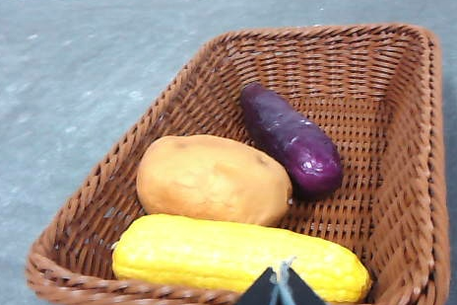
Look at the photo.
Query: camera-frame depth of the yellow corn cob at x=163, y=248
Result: Its depth is about 21.6cm.
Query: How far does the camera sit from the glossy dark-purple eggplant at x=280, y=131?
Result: Looks like 28.6cm.
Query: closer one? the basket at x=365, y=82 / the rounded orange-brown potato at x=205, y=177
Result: The rounded orange-brown potato, it seems.
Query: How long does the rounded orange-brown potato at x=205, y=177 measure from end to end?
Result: Approximately 8.6cm.
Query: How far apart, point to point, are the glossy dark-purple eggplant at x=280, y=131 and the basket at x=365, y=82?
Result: My estimate is 13.0cm.
